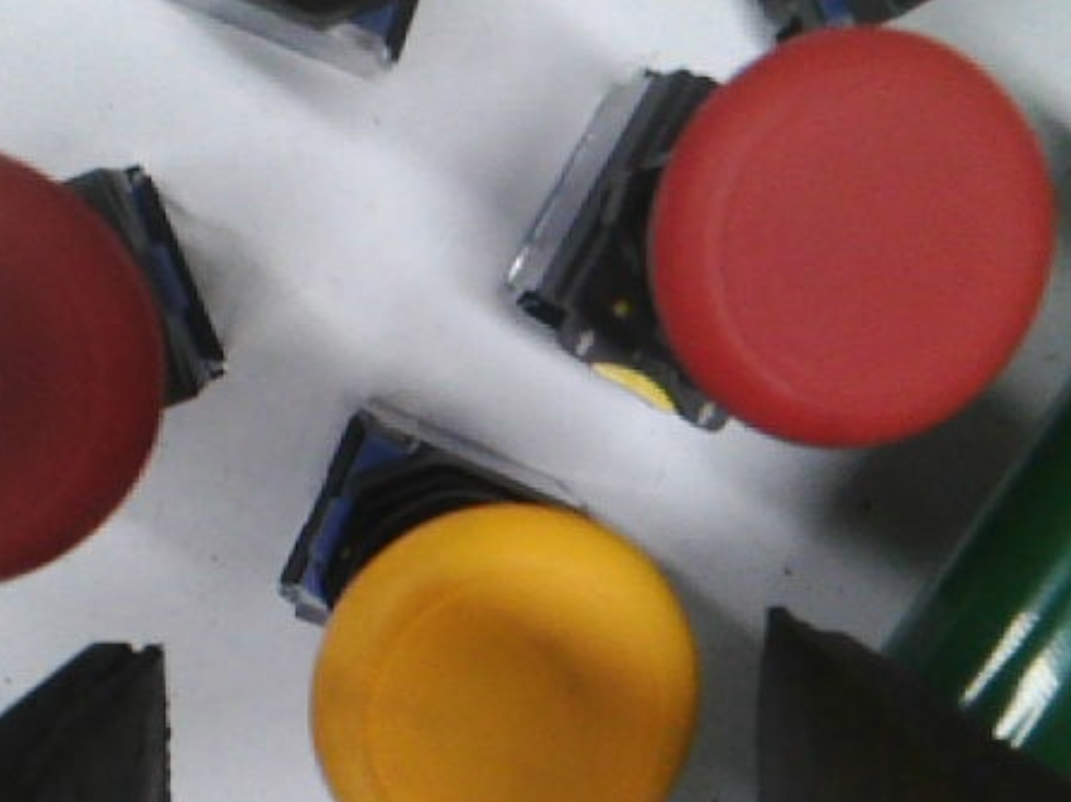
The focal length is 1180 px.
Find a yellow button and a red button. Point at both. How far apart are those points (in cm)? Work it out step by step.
Yellow button: pixel (510, 666), depth ≈ 11.3 cm
Red button: pixel (856, 214), depth ≈ 11.0 cm
Offset in the image plane ≈ 5.3 cm
Depth offset = 11.3 − 11.0 = 0.3 cm
Total distance = √(offset in the image plane² + depth offset²) = √(5.3² + 0.3²) = 5.3 cm
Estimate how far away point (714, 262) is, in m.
0.11
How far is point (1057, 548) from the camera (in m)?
0.13
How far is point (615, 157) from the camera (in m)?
0.15
